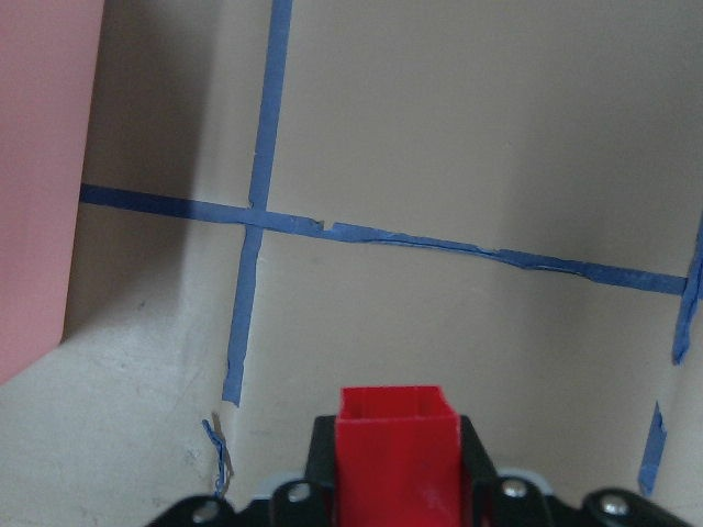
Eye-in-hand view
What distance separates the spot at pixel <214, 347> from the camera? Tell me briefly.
The spot at pixel <214, 347> sits about 11.1 inches away.
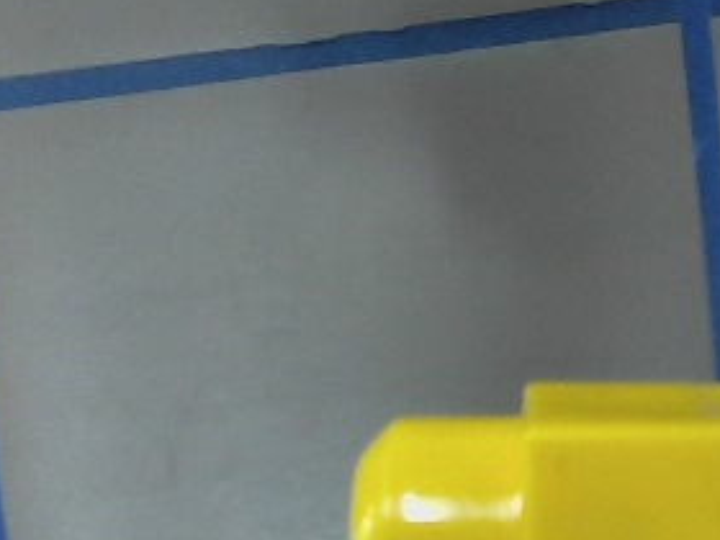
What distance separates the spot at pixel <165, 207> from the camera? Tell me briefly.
The spot at pixel <165, 207> sits about 14.8 inches away.
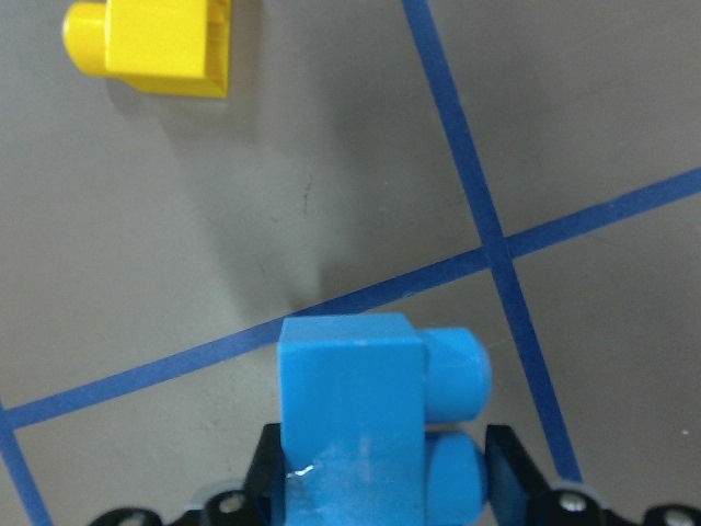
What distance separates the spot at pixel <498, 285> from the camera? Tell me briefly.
The spot at pixel <498, 285> sits about 8.7 inches away.
